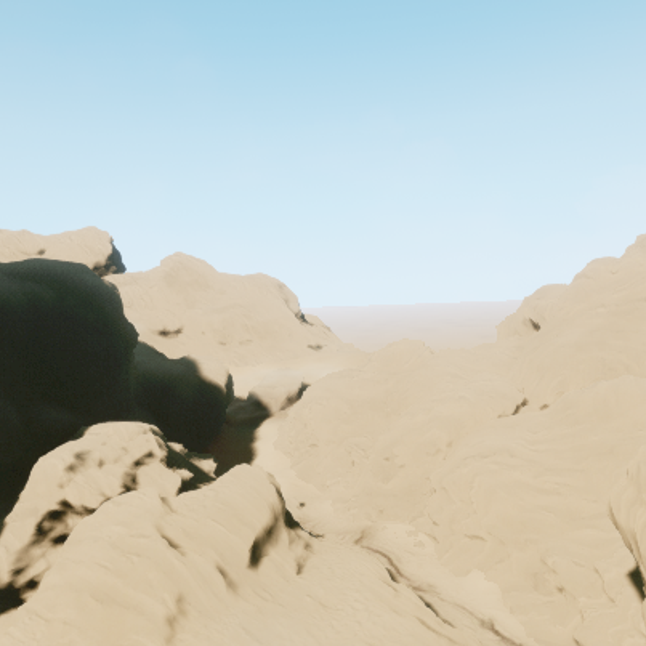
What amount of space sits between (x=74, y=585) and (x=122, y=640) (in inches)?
178

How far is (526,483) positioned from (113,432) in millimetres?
36538

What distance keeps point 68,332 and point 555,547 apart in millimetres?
53016

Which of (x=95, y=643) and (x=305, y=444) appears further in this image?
(x=305, y=444)

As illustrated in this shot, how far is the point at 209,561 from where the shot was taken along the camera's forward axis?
85.2ft

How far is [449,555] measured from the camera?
40403mm

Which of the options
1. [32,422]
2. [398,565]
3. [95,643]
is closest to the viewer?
[95,643]

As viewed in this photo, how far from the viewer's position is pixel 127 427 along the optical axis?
158 feet

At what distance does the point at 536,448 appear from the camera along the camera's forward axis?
39.7 meters

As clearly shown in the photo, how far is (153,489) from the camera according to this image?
99.3ft

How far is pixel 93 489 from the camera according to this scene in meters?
40.0

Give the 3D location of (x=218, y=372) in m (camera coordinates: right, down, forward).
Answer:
(-15.66, 7.99, 77.43)

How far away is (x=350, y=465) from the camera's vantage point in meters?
55.7

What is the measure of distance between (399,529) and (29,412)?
38126 mm

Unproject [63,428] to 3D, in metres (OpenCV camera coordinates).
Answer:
(-26.34, 11.07, 51.89)

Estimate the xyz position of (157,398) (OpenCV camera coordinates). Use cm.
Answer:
(-2349, 1120, 7300)

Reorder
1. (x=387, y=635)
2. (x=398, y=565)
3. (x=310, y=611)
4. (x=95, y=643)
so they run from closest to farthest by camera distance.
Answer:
(x=95, y=643)
(x=387, y=635)
(x=310, y=611)
(x=398, y=565)

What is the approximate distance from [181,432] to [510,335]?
1859 inches

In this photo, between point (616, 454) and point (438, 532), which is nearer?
point (616, 454)

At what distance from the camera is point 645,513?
63.3 feet

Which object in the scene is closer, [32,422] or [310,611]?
[310,611]

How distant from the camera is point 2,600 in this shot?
126 ft

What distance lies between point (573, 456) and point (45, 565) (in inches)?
1648
